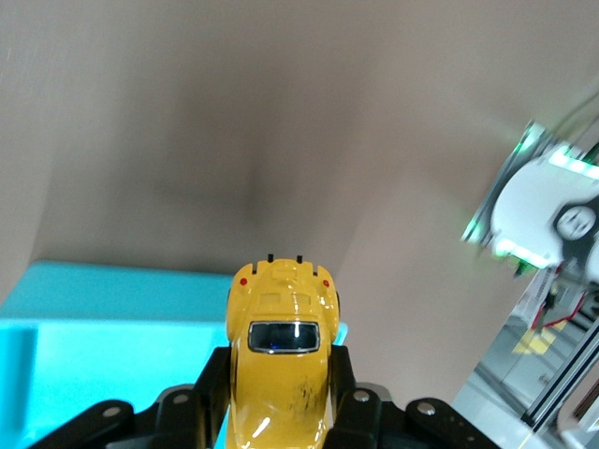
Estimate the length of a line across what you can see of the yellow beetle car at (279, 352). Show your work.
Physical size ≈ 3.9 cm
Edges: (231, 352), (329, 352)
Apparent size = 329 - 231 = 98 px
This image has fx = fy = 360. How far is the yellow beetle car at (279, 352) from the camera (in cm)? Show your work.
Depth = focal length × physical size / apparent size = 360 × 3.9 / 98 = 14.3 cm
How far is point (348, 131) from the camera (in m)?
0.413
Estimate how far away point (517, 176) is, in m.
0.544
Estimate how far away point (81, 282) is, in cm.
33.3
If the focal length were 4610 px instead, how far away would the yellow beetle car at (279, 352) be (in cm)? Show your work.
Depth = focal length × physical size / apparent size = 4610 × 3.9 / 98 = 183.5 cm
